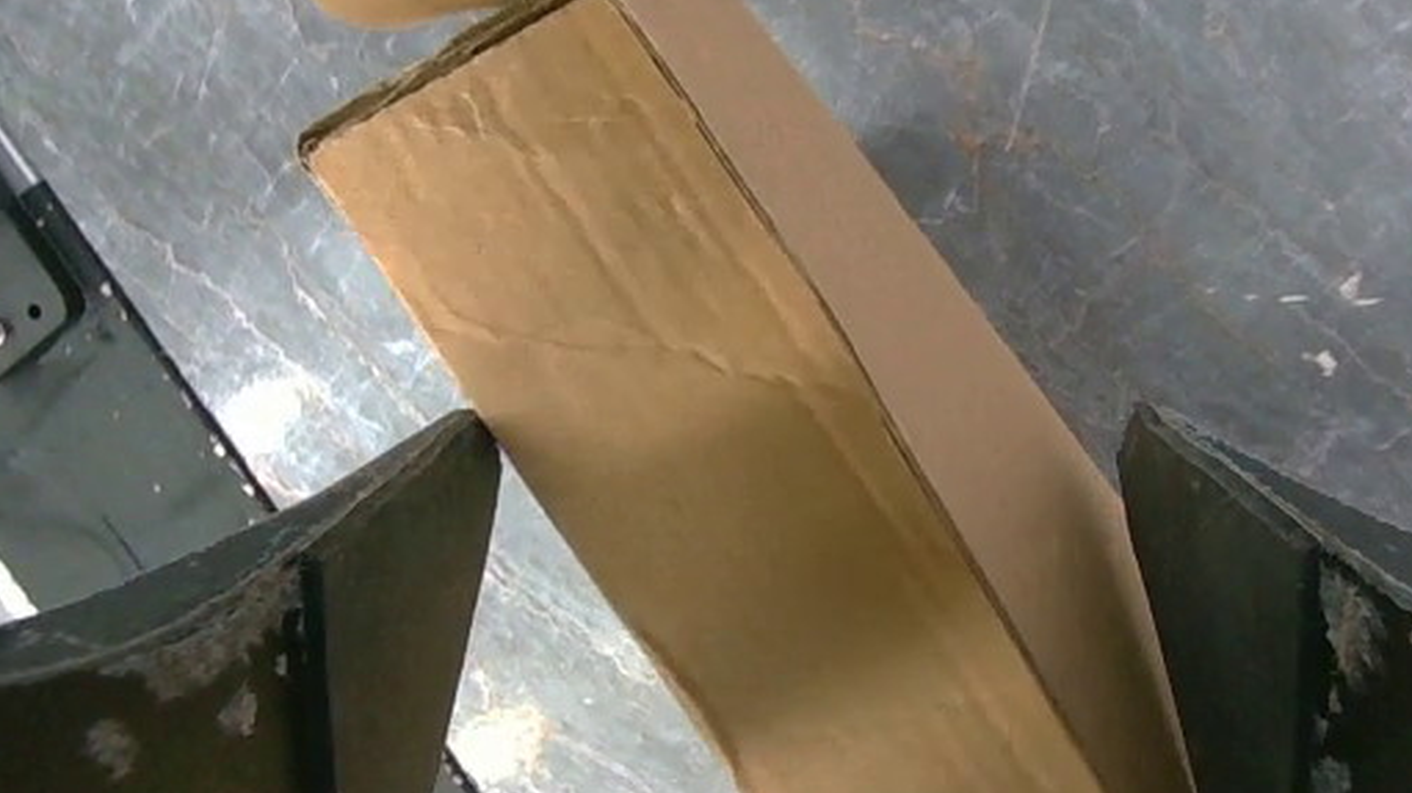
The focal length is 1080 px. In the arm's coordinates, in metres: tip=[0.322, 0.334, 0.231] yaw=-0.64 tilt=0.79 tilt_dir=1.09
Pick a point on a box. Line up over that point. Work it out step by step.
Box: at (736, 374)
Where the gripper would land: (810, 432)
Gap right in the image ~ -0.009 m
Gap up in the image ~ 0.010 m
Image right, in the arm's axes = (cos(yaw), sin(yaw)) = (cos(-0.64), sin(-0.64)) = (0.802, -0.597)
Image up, in the arm's axes = (-sin(yaw), cos(yaw)) = (0.597, 0.802)
Move = gap right * image right + gap up * image up = -0.009 * (0.802, -0.597) + 0.010 * (0.597, 0.802) = (-0.001, 0.013) m
Goal = tip + move = (0.322, 0.334) + (-0.001, 0.013) = (0.321, 0.347) m
Distance to move = sqrt((-0.001)**2 + 0.013**2) = 0.013 m
Lined up before moving (within 0.02 m)? 0.013 < 0.02, so yes
